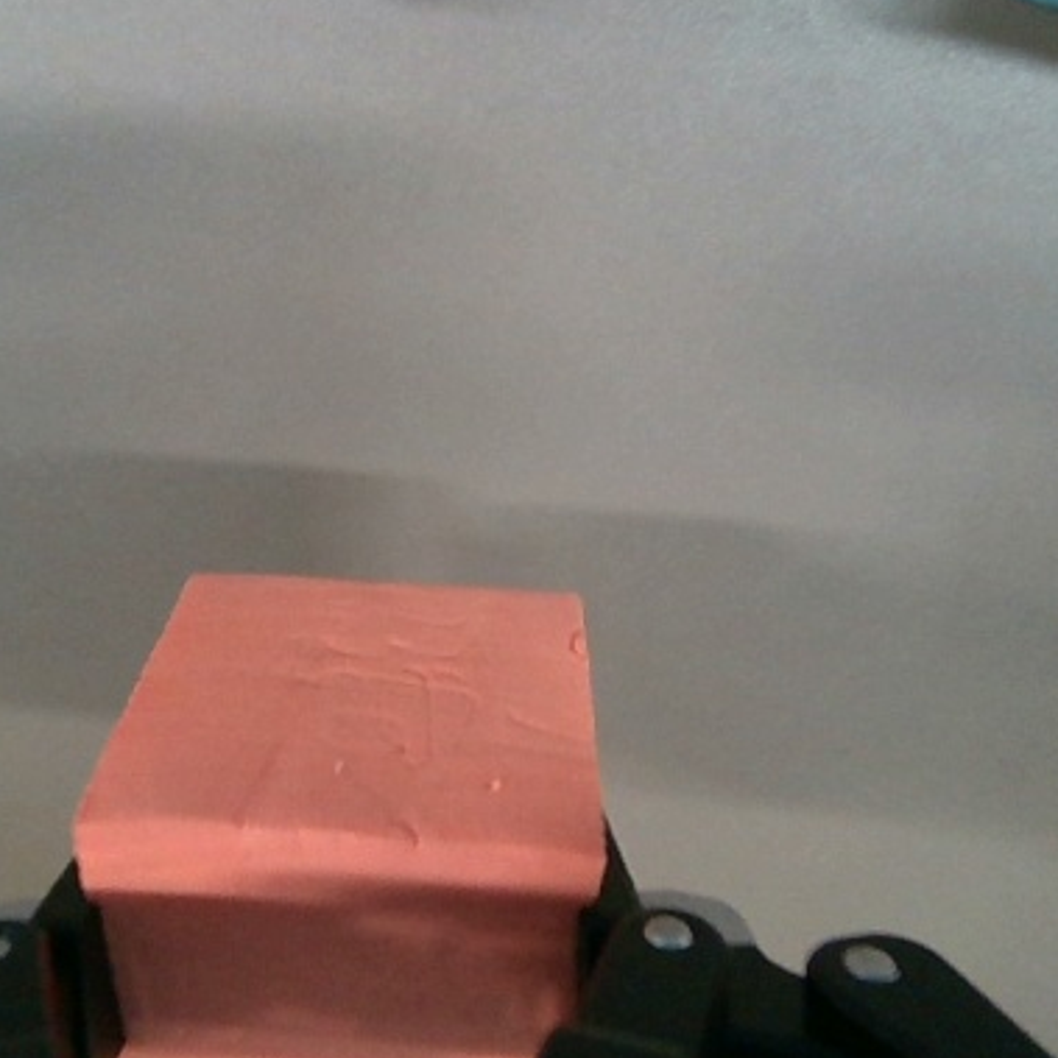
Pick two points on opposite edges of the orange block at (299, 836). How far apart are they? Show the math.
True span: about 5.8 cm
Opposite edges: (76, 836), (601, 836)
Span in pixels = 601 - 76 = 525 px
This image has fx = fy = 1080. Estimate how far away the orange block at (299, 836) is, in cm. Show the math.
Depth = focal length * true span / span in pixels = 1080 * 5.8 / 525 = 11.9 cm
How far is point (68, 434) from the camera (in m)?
0.25
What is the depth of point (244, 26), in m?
0.22
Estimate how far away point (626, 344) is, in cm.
23.7
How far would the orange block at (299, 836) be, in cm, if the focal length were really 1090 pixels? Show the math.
Depth = focal length * true span / span in pixels = 1090 * 5.8 / 525 = 12.0 cm
